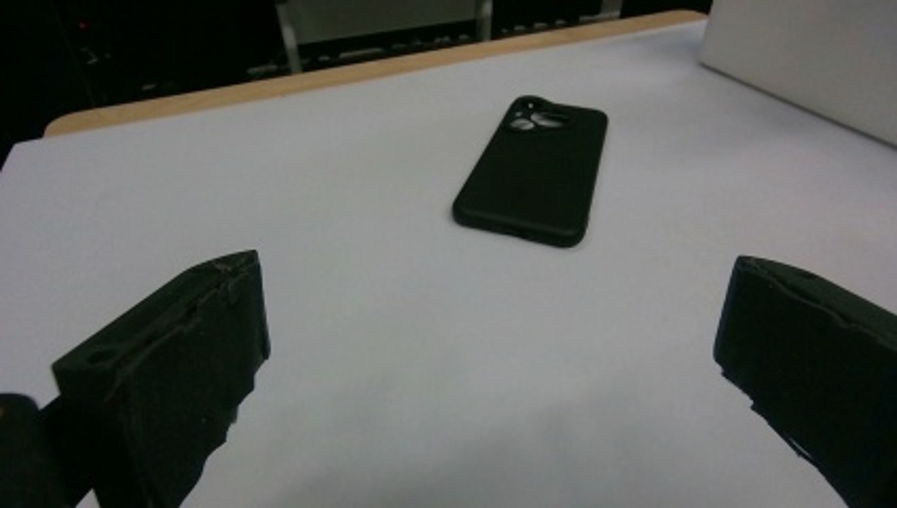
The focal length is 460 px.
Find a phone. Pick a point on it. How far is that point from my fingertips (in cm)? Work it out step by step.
Where the fingertips would meet: at (489, 262), depth ≈ 11.2 cm
Phone: at (525, 195), depth ≈ 27.5 cm
Ahead = object depth - fingertip depth = 27.5 - 11.2 = 16.3 cm
Right of the fingertips ≈ 3.6 cm
Down from the fingertips ≈ -3.7 cm
Total distance = sqrt(ahead^2 + right^2 + down^2) = sqrt(16.3^2 + 3.6^2 + (-3.7)^2) = 17.1 cm
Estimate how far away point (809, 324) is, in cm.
7.1
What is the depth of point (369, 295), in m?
0.229
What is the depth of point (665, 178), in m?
0.306
